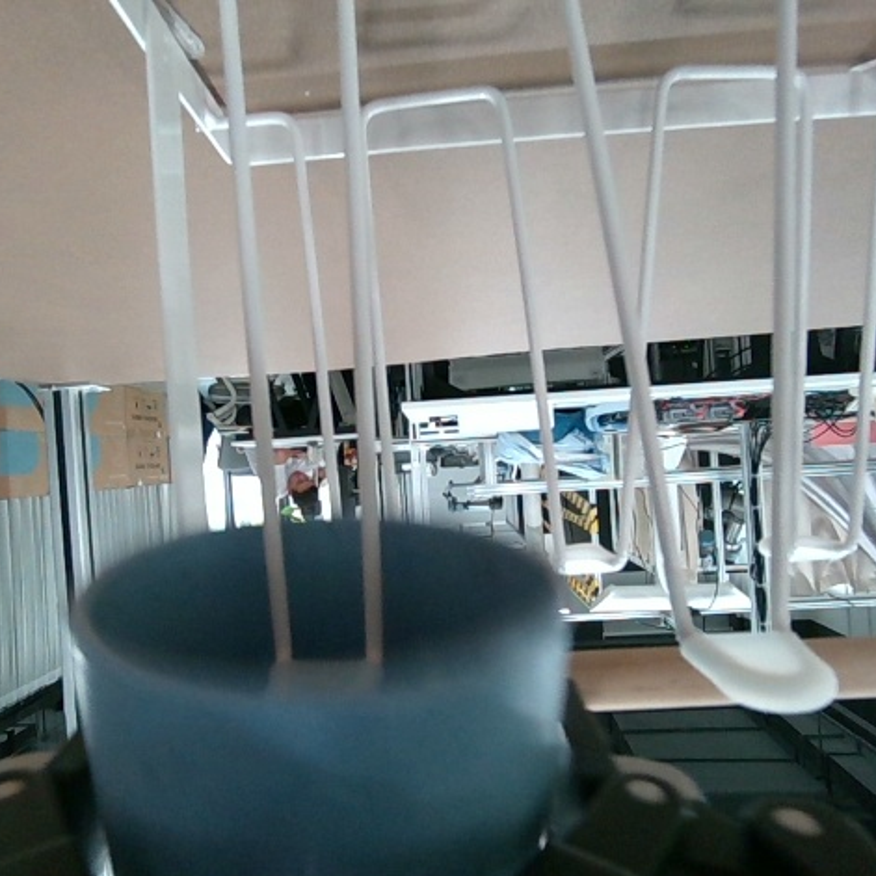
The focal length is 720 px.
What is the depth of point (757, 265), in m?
0.485
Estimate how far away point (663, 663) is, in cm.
16.5
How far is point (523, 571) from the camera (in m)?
0.123
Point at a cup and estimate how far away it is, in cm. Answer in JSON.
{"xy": [320, 743], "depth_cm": 8.3}
